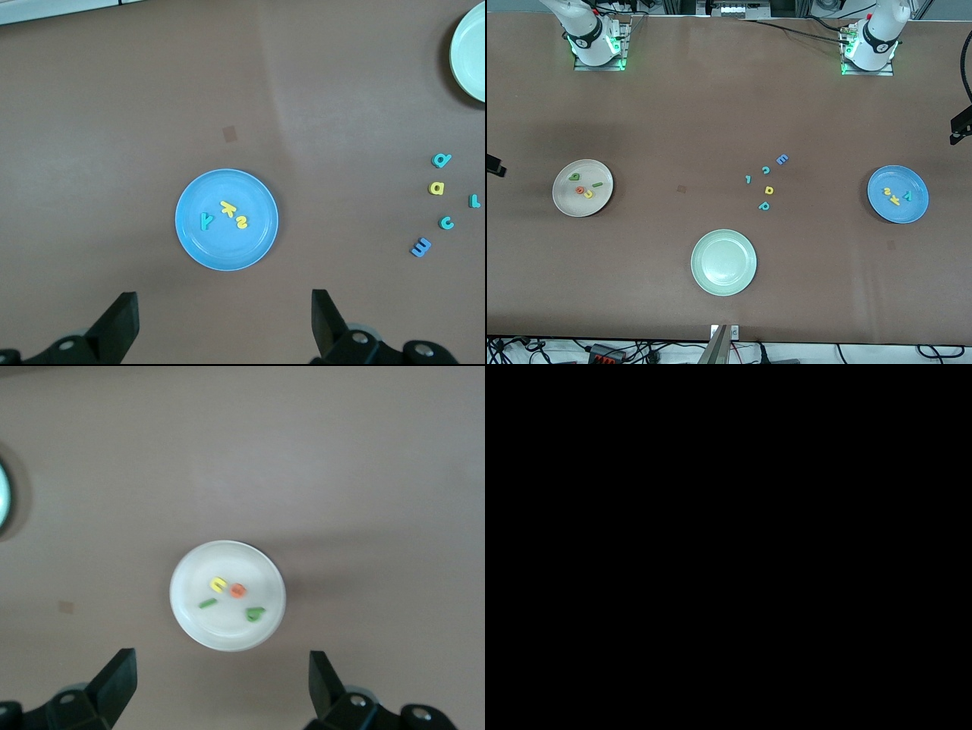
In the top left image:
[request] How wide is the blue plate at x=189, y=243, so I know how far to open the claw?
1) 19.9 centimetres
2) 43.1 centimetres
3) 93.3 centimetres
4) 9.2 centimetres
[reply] 1
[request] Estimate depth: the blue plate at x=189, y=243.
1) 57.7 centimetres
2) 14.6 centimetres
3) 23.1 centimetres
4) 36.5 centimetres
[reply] 1
